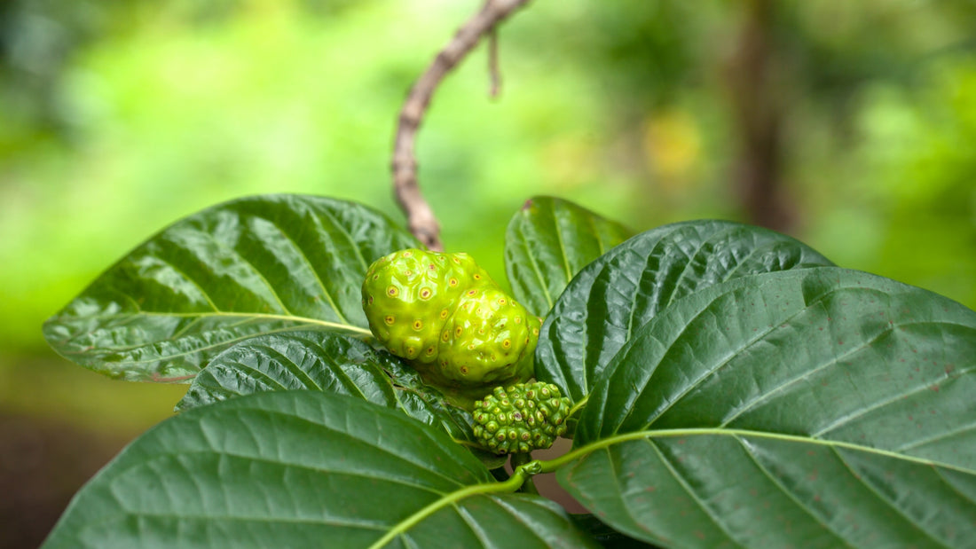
1. Tell me which of the green bud seen at <521, 418> and the background leaf seen at <225, 286> sits nearer to the lens.
A) the green bud B) the background leaf
A) the green bud
2. How wide must the gripper open to fit around the green bud seen at <521, 418>?
A) 24 millimetres B) 50 millimetres C) 103 millimetres D) 214 millimetres
A) 24 millimetres
3. How long is the green noni fruit seen at <450, 321> at its longest point?
A) 150 millimetres B) 70 millimetres
B) 70 millimetres
4. How much jaw opening does the green noni fruit seen at <450, 321> require?
A) 44 millimetres B) 94 millimetres
A) 44 millimetres
